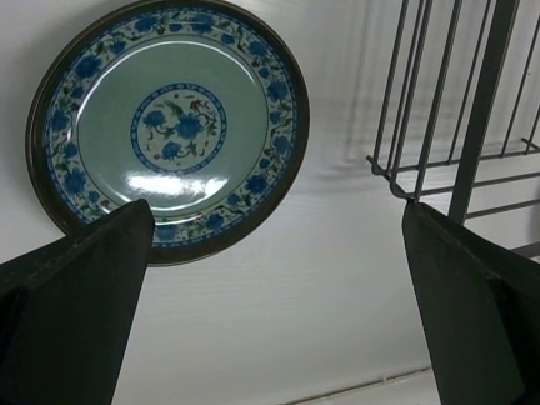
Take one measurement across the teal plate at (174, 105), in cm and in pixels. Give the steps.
Actual span: about 14.9 cm
Opposite edges: (43, 80), (296, 171)
Span in the image = sqrt((296 - 43)^2 + (171 - 80)^2) = 269 px
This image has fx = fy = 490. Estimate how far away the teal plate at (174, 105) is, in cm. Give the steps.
Depth = focal length * actual span / span in the image = 490 * 14.9 / 269 = 27.1 cm
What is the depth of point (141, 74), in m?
0.248
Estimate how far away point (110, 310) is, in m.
0.118
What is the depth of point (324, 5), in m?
0.289
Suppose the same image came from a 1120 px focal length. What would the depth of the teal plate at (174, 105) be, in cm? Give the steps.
Depth = focal length * actual span / span in the image = 1120 * 14.9 / 269 = 62.0 cm
